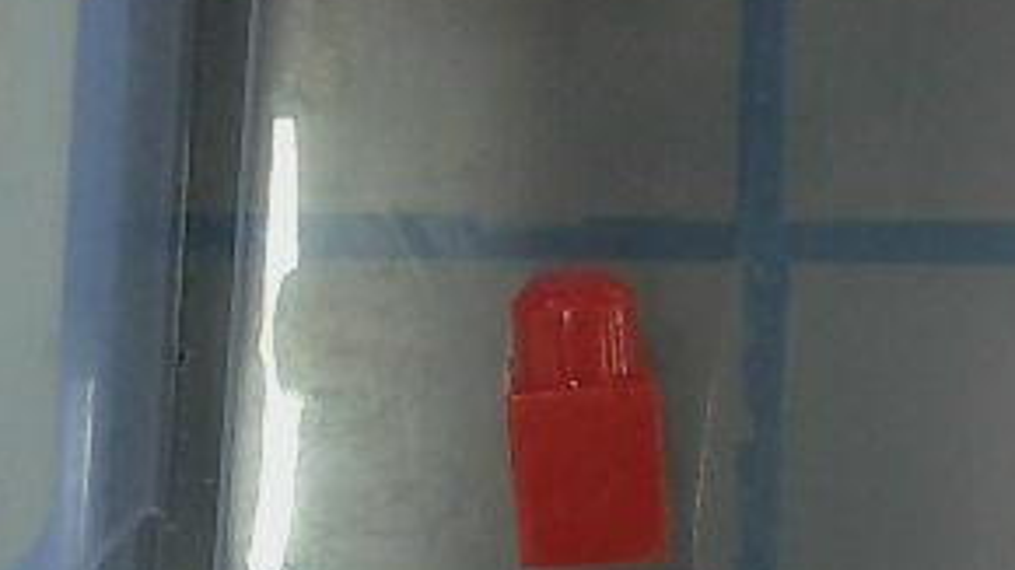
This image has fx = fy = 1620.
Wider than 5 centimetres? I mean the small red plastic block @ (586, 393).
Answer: no
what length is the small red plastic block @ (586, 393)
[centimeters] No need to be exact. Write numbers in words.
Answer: six centimetres
